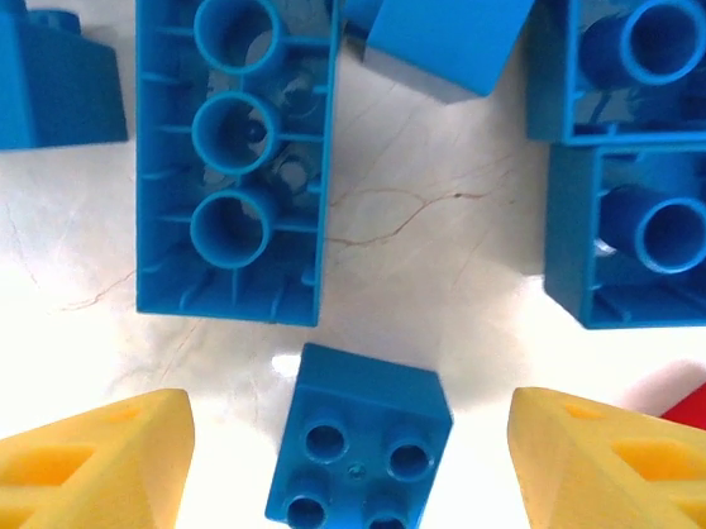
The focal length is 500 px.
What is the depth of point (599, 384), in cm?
11.2
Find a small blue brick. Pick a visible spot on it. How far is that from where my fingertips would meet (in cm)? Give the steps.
Where the fingertips would meet: pixel (349, 414), depth ≈ 9.3 cm
Small blue brick: pixel (359, 446), depth ≈ 9.5 cm
Ahead = object depth - fingertip depth = 9.5 - 9.3 = 0.2 cm
Right of the fingertips ≈ 0.2 cm
Down from the fingertips ≈ 0.7 cm
Straight-line distance = sqrt(ahead^2 + right^2 + down^2) = sqrt(0.2^2 + 0.2^2 + 0.7^2) = 0.8 cm
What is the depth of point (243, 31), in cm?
9.0
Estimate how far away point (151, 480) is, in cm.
7.5
